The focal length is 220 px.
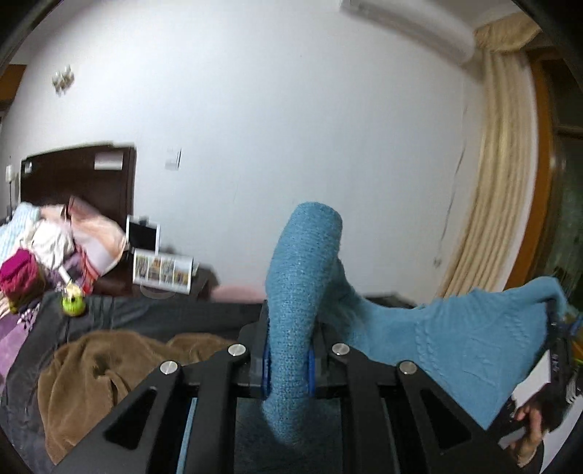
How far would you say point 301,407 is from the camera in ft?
0.222

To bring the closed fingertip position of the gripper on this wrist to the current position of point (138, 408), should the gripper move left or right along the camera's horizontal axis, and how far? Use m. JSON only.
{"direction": "left", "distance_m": 0.043}

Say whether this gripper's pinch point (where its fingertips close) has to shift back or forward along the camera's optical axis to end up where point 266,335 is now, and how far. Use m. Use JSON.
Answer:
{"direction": "back", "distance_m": 0.045}

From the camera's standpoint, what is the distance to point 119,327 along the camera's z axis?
38.1cm

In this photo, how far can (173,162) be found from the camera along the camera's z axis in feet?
3.155

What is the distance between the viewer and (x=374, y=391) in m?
0.053

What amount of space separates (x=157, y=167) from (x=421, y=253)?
1495mm

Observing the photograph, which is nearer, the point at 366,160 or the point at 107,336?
the point at 107,336

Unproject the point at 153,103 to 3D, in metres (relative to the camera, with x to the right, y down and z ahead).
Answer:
(-0.704, -0.778, 0.846)

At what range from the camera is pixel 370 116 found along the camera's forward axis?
0.868m

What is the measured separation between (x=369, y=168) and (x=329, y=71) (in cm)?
51.8

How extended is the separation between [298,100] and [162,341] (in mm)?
1042

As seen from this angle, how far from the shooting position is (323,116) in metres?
0.884

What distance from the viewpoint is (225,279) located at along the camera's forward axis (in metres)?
1.157

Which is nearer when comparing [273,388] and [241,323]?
[273,388]

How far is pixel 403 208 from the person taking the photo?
3.339 feet

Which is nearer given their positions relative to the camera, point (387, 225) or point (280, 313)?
point (280, 313)

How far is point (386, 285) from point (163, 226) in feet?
4.137

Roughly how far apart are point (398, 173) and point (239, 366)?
1.131 meters

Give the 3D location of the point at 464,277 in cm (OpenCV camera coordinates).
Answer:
(104.5, 15.8, 100.0)

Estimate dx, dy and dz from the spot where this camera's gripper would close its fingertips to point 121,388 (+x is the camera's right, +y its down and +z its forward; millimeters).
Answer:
(-239, 166, 83)

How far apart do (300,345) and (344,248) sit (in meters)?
1.061

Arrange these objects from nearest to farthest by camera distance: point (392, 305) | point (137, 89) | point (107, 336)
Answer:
point (107, 336), point (392, 305), point (137, 89)

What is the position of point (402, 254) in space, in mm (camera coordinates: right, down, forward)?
(628, 22, 1102)

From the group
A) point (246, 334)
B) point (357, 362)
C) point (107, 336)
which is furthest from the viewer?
point (107, 336)

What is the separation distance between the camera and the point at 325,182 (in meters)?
0.990

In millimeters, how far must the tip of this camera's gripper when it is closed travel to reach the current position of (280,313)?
46
